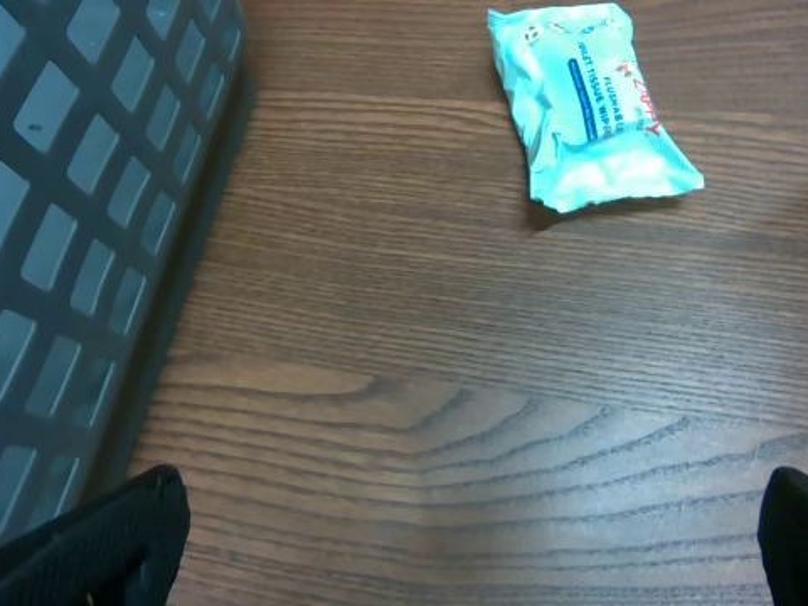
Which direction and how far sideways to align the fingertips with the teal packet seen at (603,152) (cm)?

right 6 cm

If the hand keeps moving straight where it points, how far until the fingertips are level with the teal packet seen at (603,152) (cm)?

18 cm

